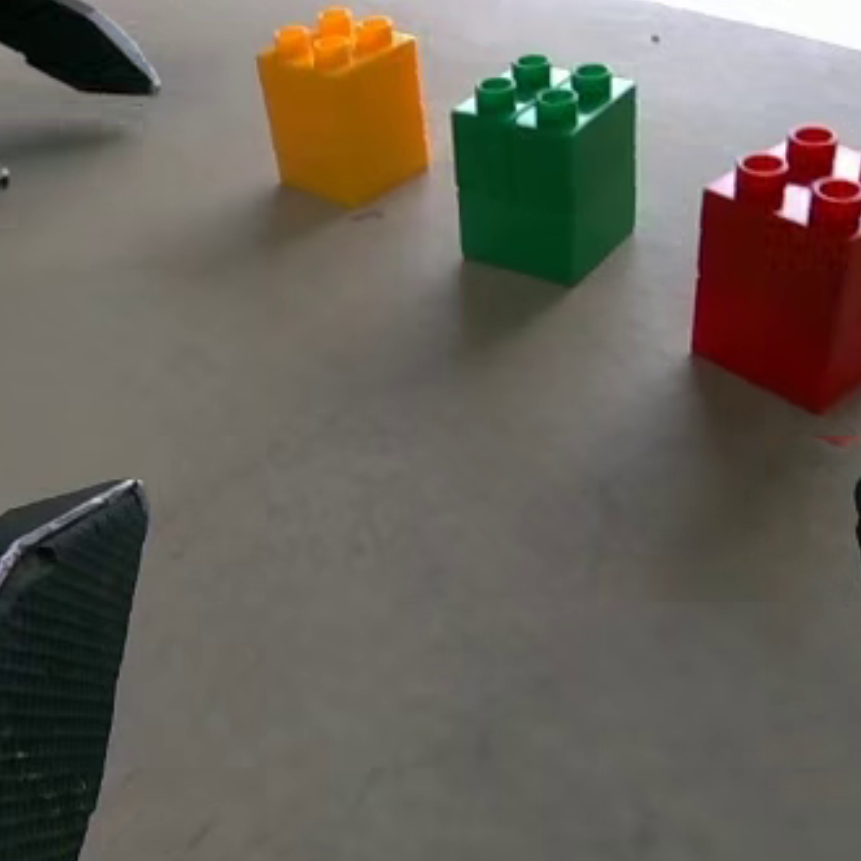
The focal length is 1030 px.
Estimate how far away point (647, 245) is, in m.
0.250
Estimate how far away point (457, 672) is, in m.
0.158
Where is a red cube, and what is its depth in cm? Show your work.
Position in the image: (813, 263)
Edge pixels: (780, 396), (835, 137)
Size in the image = sqrt((835 - 780)^2 + (396 - 137)^2) = 265 px
Actual size ≈ 5.0 cm
Distance = focal length * actual size / size in the image = 1030 * 5.0 / 265 = 19.4 cm
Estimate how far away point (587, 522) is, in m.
0.179
